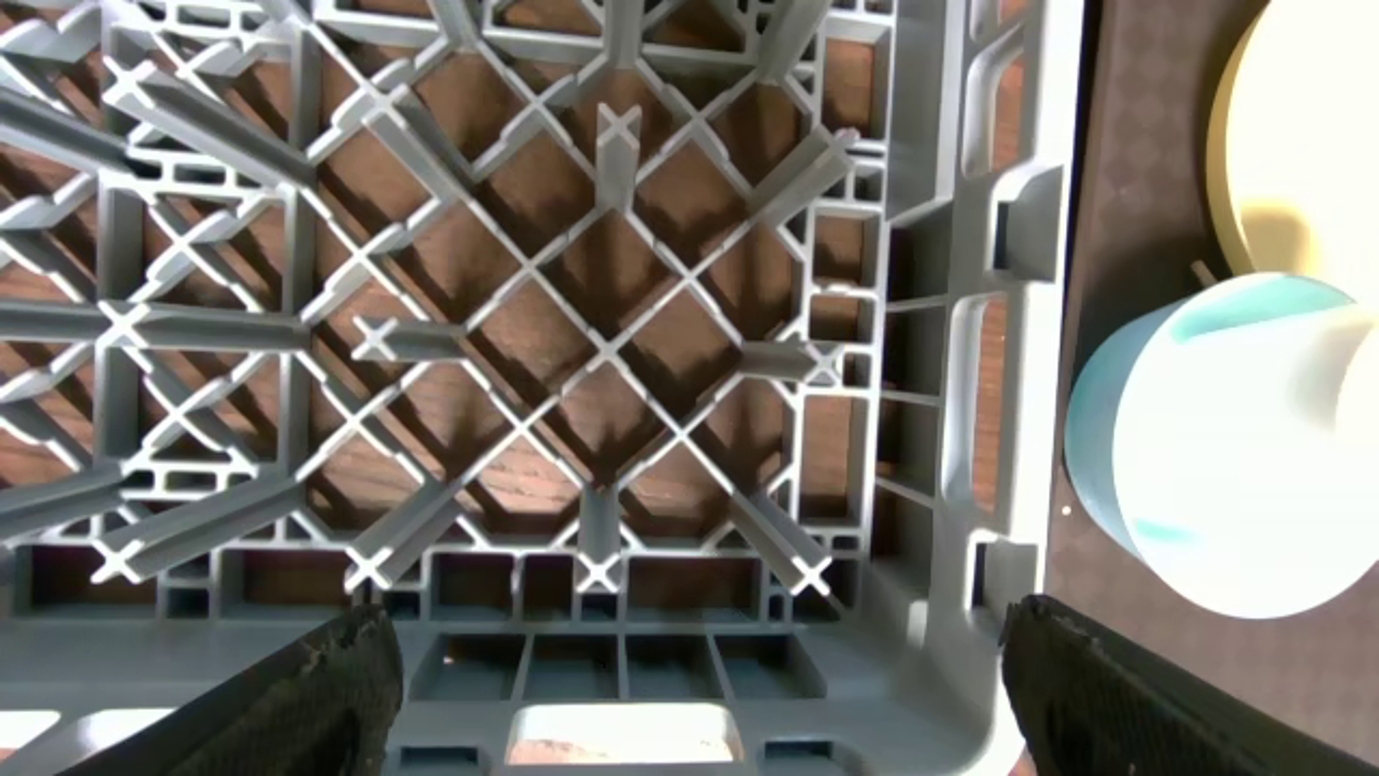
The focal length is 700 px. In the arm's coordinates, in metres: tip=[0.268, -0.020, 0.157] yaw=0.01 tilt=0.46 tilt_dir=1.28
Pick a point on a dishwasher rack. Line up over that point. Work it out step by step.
Dishwasher rack: pixel (645, 432)
Spot straight below the gripper: (626, 471)
Error right in the image ≈ 0.007 m
Error up in the image ≈ 0.014 m
Image right, in the arm's axes = (cos(yaw), sin(yaw)) = (cos(0.01), sin(0.01)) = (1.000, 0.010)
Image up, in the arm's axes = (-sin(yaw), cos(yaw)) = (-0.010, 1.000)
Move = error right × image right + error up × image up = 0.007 × (1.000, 0.010) + 0.014 × (-0.010, 1.000) = (0.007, 0.014) m
Target = tip + move = (0.268, -0.020) + (0.007, 0.014) = (0.275, -0.006) m
Length of the move = √(0.007² + 0.014²) = 0.016 m
Lined up before moving (within 0.02 m)? 0.016 < 0.02, so yes
